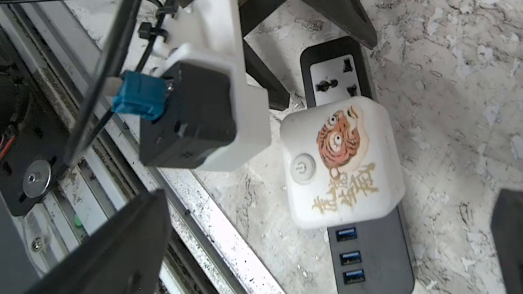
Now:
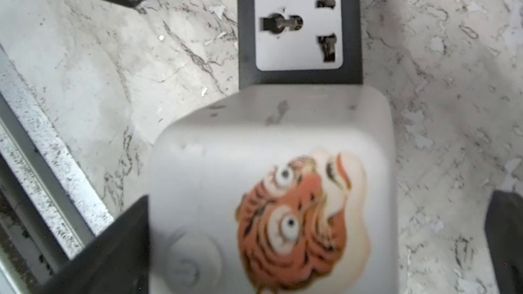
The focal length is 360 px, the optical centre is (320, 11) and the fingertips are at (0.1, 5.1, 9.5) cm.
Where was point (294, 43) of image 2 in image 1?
[335, 93]
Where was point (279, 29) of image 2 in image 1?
[326, 88]
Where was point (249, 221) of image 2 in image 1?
[322, 142]
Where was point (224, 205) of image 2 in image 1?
[311, 140]
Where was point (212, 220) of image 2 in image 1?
[307, 147]
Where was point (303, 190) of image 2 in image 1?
[340, 123]
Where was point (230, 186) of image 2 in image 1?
[312, 129]
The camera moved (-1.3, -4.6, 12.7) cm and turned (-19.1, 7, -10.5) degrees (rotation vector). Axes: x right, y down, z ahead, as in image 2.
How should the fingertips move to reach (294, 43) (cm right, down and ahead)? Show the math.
In image 1: (335, 93)
Lens distortion: small, but non-square pixels can throw off triangulation
Estimated depth ~ 13.7 cm
Right of the camera = (x - centre x) * depth / focal length = (294 - 320) * 13.7 / 360 = -1.0 cm
Down from the camera = (y - centre y) * depth / focal length = (43 - 11) * 13.7 / 360 = 1.2 cm
Offset = (right, down, depth) - fingertips = (-1.0, 1.2, 13.7) - (0.1, 5.1, 9.5) = (-1.1, -3.9, 4.2) cm
Between the fingers? no
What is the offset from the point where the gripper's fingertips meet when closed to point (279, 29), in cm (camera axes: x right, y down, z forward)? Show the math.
In image 1: (326, 88)
Lens distortion: small, but non-square pixels can throw off triangulation
Estimated depth ~ 13.7 cm
Right of the camera = (x - centre x) * depth / focal length = (279 - 320) * 13.7 / 360 = -1.6 cm
Down from the camera = (y - centre y) * depth / focal length = (29 - 11) * 13.7 / 360 = 0.7 cm
Offset = (right, down, depth) - fingertips = (-1.6, 0.7, 13.7) - (0.1, 5.1, 9.5) = (-1.7, -4.4, 4.2) cm
Between the fingers? no
